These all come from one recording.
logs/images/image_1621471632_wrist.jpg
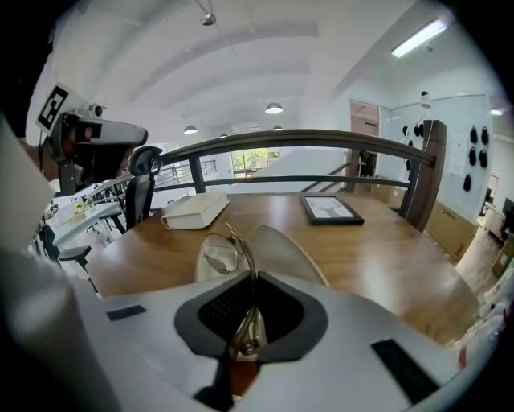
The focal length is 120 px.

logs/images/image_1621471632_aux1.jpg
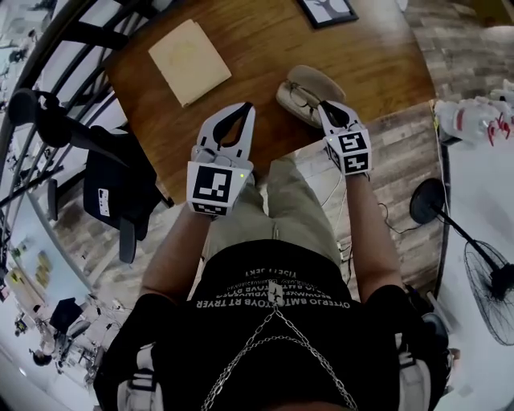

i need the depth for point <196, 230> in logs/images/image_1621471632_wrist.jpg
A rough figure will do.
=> Around 12 inches
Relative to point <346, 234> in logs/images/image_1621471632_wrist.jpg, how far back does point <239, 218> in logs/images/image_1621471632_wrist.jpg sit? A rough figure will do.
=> Around 5 inches
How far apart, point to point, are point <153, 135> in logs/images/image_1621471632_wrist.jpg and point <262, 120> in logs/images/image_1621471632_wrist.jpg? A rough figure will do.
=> Around 184 inches
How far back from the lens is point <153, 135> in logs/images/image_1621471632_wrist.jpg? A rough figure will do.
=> Around 132 inches
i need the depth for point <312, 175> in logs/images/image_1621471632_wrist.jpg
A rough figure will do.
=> Around 22 inches
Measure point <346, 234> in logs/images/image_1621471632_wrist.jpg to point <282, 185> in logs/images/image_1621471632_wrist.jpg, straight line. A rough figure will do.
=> Around 71 inches
